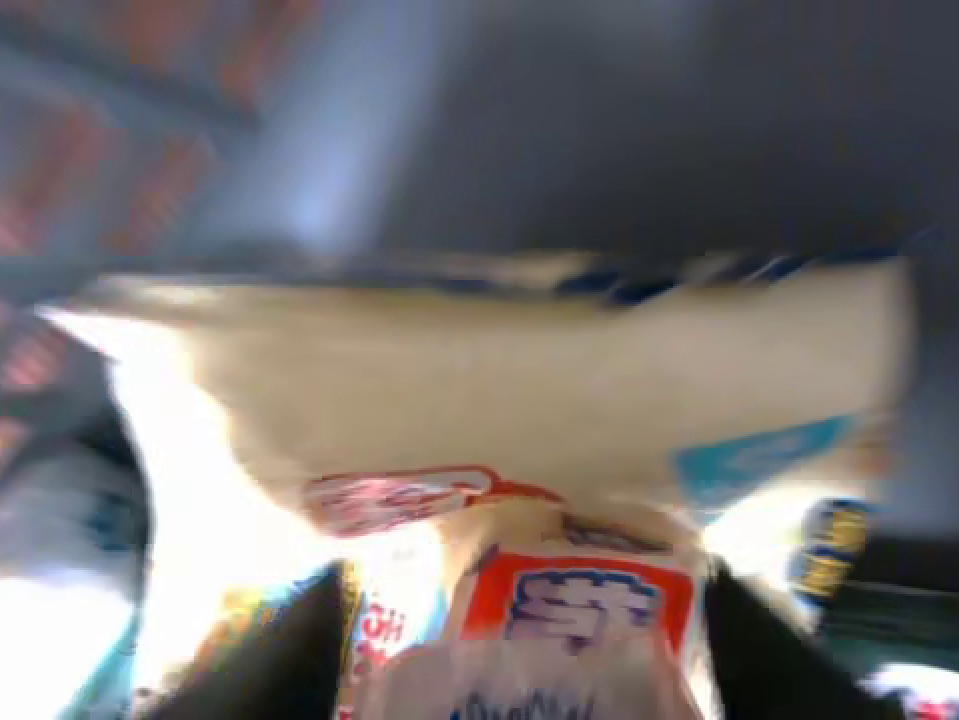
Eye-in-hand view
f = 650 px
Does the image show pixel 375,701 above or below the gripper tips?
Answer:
Below.
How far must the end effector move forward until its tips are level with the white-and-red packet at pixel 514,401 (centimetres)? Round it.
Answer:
~2 centimetres.
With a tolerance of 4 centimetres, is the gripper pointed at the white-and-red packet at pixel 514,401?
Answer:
Yes.
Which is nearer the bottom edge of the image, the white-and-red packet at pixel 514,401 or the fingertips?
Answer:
The fingertips.
